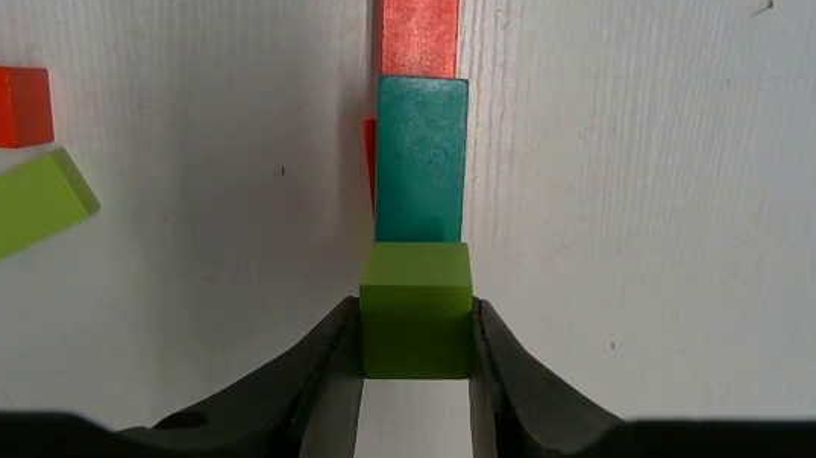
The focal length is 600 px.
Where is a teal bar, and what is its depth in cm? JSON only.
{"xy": [420, 126], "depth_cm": 16.6}
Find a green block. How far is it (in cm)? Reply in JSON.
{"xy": [417, 285], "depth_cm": 13.3}
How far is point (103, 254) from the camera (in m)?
0.219
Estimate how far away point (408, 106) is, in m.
0.165
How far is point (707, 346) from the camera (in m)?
0.270
